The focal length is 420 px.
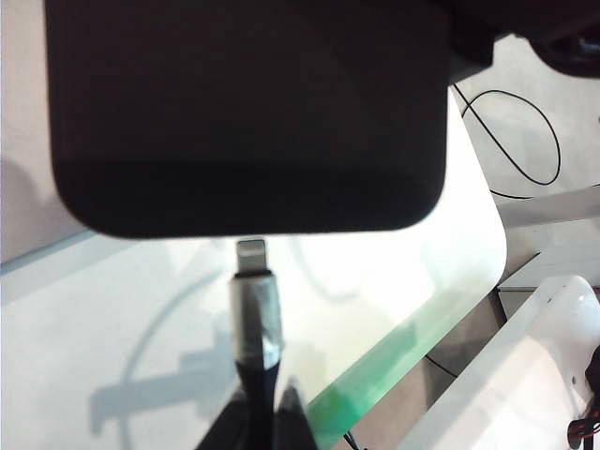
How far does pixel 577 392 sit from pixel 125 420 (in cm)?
31.9

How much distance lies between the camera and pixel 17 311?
0.642ft

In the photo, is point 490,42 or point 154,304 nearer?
point 490,42

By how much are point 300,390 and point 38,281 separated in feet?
0.538

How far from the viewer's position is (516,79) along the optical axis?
5.714ft

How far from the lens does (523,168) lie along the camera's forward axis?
1694mm

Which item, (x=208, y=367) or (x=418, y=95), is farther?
(x=208, y=367)

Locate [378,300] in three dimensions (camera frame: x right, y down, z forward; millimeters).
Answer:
(53, 56, 323)

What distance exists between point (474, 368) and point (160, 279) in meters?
0.212

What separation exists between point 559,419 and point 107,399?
11.82 inches

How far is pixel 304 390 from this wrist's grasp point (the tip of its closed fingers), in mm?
196

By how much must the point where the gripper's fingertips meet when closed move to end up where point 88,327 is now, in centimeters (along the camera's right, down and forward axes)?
(-9.9, 1.2, 11.7)

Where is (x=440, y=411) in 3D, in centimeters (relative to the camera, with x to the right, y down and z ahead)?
(8.2, 11.5, 26.5)

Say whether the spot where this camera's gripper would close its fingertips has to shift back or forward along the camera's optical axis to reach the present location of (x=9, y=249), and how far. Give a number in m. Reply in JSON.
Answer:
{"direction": "forward", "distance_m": 0.089}

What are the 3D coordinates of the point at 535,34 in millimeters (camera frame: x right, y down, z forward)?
(48, -40, 89)

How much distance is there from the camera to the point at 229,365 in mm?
251

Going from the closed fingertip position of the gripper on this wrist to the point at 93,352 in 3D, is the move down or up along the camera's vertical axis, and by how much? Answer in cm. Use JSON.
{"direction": "down", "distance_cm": 2.5}

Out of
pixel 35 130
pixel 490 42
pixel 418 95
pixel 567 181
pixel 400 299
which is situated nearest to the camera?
pixel 418 95

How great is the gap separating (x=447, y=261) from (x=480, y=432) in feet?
0.488

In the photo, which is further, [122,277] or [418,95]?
[122,277]

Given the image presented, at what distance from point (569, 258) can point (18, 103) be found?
5.797 ft

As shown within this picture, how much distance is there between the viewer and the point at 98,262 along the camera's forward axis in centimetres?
21.8

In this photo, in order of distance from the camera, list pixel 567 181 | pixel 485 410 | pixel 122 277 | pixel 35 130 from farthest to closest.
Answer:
pixel 567 181 → pixel 485 410 → pixel 122 277 → pixel 35 130

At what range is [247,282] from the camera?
0.083m

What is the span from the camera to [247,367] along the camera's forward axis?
0.269 ft

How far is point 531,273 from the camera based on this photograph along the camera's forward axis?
1.569 meters

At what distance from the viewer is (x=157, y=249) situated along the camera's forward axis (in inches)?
9.28
